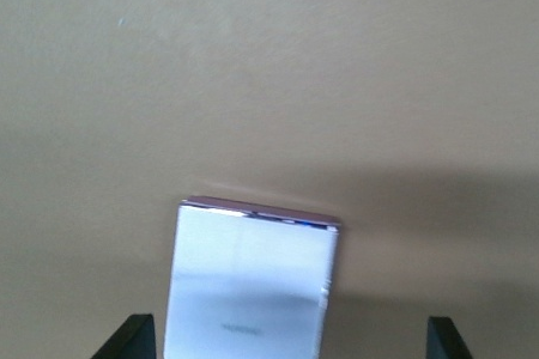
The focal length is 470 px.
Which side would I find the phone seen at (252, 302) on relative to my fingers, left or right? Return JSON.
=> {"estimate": "left"}
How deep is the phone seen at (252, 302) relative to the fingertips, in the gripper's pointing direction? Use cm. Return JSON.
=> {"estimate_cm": 5.3}
